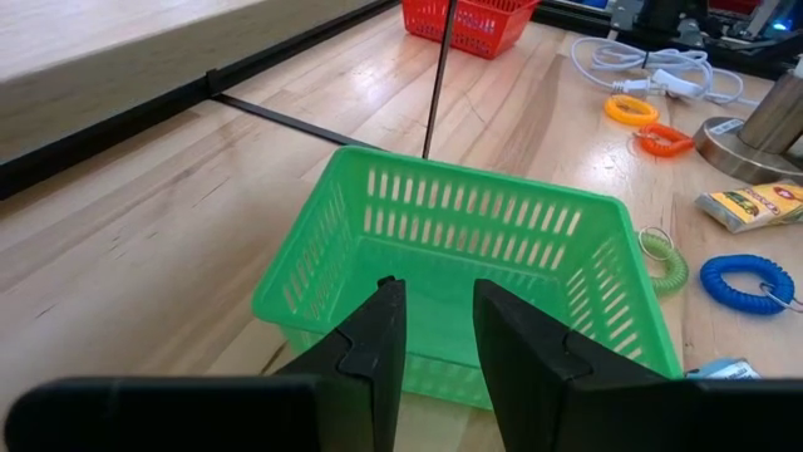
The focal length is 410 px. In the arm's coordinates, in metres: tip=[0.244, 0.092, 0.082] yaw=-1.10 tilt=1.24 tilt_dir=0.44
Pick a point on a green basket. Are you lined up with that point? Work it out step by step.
Green basket: at (442, 225)
Where the gripper would land if lowered straight down: (412, 451)
Offset right in the picture ≈ 0.016 m
Offset up in the picture ≈ 0.112 m
Picture right, in the arm's axes = (cos(yaw), sin(yaw)) = (cos(-1.10), sin(-1.10)) = (0.454, -0.891)
Picture up, in the arm's axes = (-sin(yaw), cos(yaw)) = (0.891, 0.454)
Move = offset right × picture right + offset up × picture up = 0.016 × (0.454, -0.891) + 0.112 × (0.891, 0.454) = (0.107, 0.037) m
Goal = tip + move = (0.244, 0.092) + (0.107, 0.037) = (0.351, 0.129) m
Length of the move = √(0.107² + 0.037²) = 0.113 m
Lined up (within 0.02 m)? 0.113 ≥ 0.02, so no
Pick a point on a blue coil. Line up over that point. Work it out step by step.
Blue coil: at (740, 263)
Where the gripper would land if lowered straight down: (412, 451)
Offset right in the picture ≈ 0.219 m
Offset up in the picture ≈ 0.119 m
Picture right, in the arm's axes = (cos(yaw), sin(yaw)) = (cos(-1.10), sin(-1.10)) = (0.454, -0.891)
Picture up, in the arm's axes = (-sin(yaw), cos(yaw)) = (0.891, 0.454)
Move = offset right × picture right + offset up × picture up = 0.219 × (0.454, -0.891) + 0.119 × (0.891, 0.454) = (0.205, -0.141) m
Goal = tip + move = (0.244, 0.092) + (0.205, -0.141) = (0.449, -0.049) m
Length of the move = √(0.205² + (-0.141)²) = 0.249 m
Lined up already (within 0.02 m)? 0.249 ≥ 0.02, so no
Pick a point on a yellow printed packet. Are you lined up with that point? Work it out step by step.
Yellow printed packet: at (750, 207)
Where the gripper would land if lowered straight down: (412, 451)
Offset right in the picture ≈ 0.245 m
Offset up in the picture ≈ 0.161 m
Picture right, in the arm's axes = (cos(yaw), sin(yaw)) = (cos(-1.10), sin(-1.10)) = (0.454, -0.891)
Picture up, in the arm's axes = (-sin(yaw), cos(yaw)) = (0.891, 0.454)
Move = offset right × picture right + offset up × picture up = 0.245 × (0.454, -0.891) + 0.161 × (0.891, 0.454) = (0.255, -0.145) m
Goal = tip + move = (0.244, 0.092) + (0.255, -0.145) = (0.499, -0.053) m
Length of the move = √(0.255² + (-0.145)²) = 0.293 m
Lined up (within 0.02 m)? 0.293 ≥ 0.02, so no
